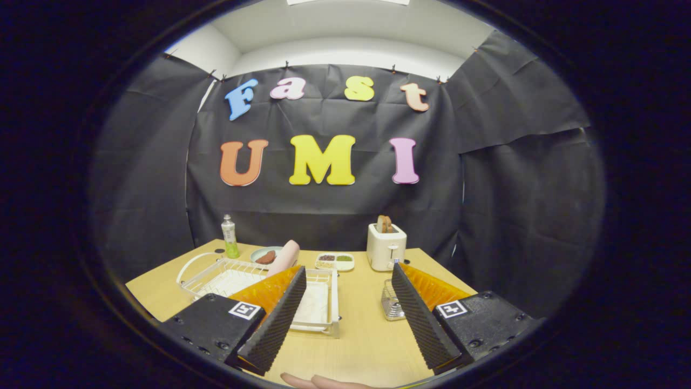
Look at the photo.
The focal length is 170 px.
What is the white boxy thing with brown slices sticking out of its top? A toaster with bread in it.
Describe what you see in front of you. A gripper with two black, ridged fingers reaches towards a light wooden table holding a toaster, a bottle, white baskets and some dishes, with colourful letters hanging on a black curtain behind.
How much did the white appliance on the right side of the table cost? I can't tell its price from the picture.
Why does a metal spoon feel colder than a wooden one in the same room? Metal conducts heat away from your hand faster than wood does.
Could you estimate how far the point at <334, 176> is from the camera? Reply in plain English. The point at <334, 176> is at a depth of 90.7 cm.
